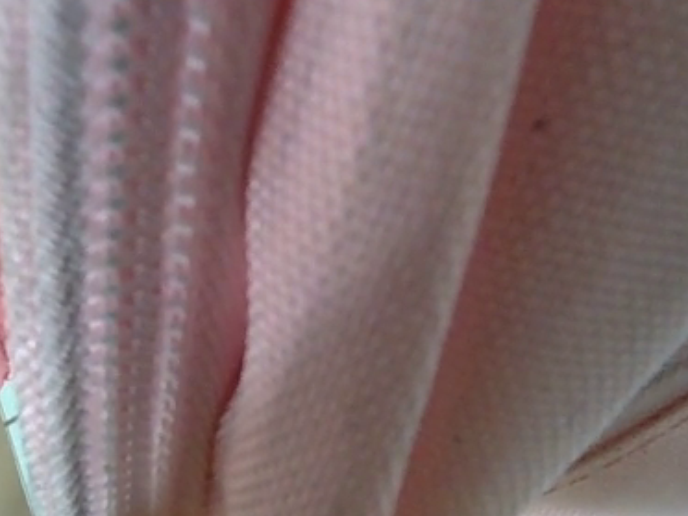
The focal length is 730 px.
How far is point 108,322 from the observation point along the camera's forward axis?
0.059 m

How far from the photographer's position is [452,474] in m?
0.064

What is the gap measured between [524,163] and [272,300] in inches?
0.84

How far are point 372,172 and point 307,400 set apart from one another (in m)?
0.018

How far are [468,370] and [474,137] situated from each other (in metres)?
0.020

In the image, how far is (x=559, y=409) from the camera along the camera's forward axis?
6.3 centimetres

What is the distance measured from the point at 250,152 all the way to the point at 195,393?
0.022 metres

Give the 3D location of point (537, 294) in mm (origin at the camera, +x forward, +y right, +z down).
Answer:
(59, 15, 3)

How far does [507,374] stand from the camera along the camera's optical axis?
6.2 centimetres

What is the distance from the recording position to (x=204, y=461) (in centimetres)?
6.6

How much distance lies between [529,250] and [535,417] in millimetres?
15

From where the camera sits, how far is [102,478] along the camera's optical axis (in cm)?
6.5

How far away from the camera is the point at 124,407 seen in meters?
0.062

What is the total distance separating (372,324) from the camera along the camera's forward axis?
5.5cm

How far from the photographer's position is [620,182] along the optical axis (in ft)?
0.182

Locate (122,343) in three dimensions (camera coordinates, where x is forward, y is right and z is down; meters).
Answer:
(0.060, -0.019, 0.007)

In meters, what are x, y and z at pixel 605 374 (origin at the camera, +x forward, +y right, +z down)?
(0.062, 0.021, 0.010)
